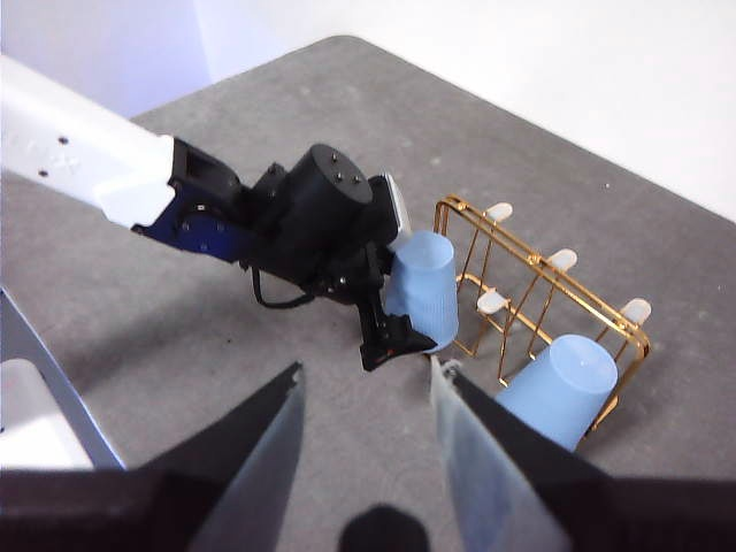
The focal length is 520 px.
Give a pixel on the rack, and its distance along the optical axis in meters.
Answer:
(541, 270), 0.448 meters

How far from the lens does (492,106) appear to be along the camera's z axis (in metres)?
0.914

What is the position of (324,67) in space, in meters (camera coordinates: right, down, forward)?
(-0.098, -0.392, 0.983)

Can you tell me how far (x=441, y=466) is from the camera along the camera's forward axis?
1.668 feet

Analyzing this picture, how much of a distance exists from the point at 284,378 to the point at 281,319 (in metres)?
0.508

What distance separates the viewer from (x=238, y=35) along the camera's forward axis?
1338mm

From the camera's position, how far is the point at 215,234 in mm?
379

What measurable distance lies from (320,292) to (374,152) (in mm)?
446

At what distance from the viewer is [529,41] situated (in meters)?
0.812

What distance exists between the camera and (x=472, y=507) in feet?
0.330

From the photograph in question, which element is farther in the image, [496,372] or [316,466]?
[496,372]

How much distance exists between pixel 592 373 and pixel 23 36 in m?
1.279

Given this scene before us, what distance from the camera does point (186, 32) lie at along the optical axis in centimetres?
136.7

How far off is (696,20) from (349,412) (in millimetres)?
628

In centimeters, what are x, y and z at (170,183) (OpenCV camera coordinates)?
(-13.6, -6.0, 34.2)

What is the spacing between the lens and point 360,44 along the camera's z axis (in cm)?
104.4

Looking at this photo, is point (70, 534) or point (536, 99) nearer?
point (70, 534)

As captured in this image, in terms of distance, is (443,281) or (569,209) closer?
(443,281)
